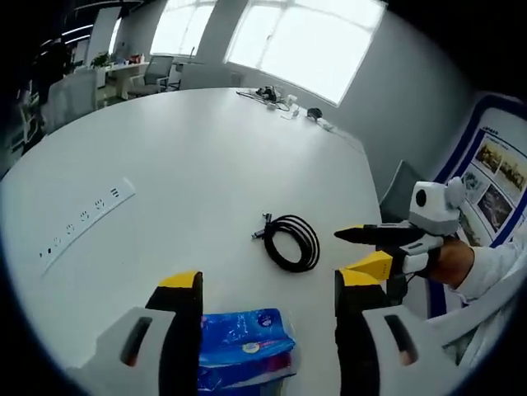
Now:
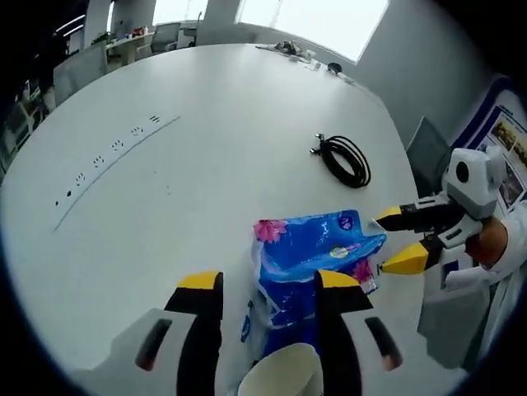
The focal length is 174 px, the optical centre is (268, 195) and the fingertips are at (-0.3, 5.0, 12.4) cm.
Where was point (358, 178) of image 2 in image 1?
[301, 264]
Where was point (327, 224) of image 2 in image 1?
[243, 322]
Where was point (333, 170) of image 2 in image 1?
[273, 256]
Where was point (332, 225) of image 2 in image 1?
[250, 322]
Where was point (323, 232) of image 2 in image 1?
[239, 328]
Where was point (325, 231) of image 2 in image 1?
[241, 328]
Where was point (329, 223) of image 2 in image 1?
[248, 321]
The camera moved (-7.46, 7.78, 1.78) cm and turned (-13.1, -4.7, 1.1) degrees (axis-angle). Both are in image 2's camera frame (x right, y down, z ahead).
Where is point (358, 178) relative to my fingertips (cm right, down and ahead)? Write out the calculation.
In image 1: (301, 264)
Lens distortion: too large to triangulate
Depth ~ 27.6 cm
Right of the camera ~ 15.8 cm
Down from the camera ~ -3.0 cm
Offset = (right, down, depth) - fingertips = (15.8, -3.0, 27.6) - (-0.3, 5.0, 12.4) = (16.1, -8.0, 15.2) cm
Between the fingers? no
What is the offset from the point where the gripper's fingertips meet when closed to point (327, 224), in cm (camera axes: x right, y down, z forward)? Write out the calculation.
In image 1: (243, 322)
Lens distortion: too large to triangulate
Depth ~ 18.0 cm
Right of the camera ~ 6.4 cm
Down from the camera ~ 3.1 cm
Offset = (right, down, depth) - fingertips = (6.4, 3.1, 18.0) - (-0.3, 5.0, 12.4) = (6.7, -1.9, 5.6) cm
Between the fingers? no
